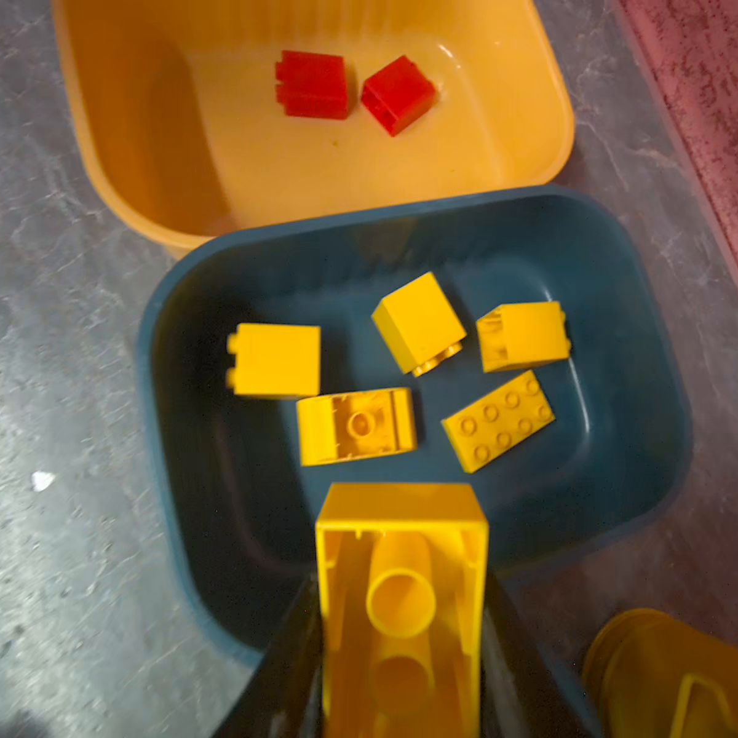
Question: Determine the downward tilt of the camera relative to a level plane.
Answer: 76 degrees.

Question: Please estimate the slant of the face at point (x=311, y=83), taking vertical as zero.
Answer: 89 degrees.

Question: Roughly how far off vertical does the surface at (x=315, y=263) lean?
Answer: 6 degrees.

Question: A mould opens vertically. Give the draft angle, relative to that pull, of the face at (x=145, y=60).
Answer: 17 degrees.

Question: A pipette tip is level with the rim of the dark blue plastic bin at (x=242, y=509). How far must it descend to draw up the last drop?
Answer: 6.6 cm.

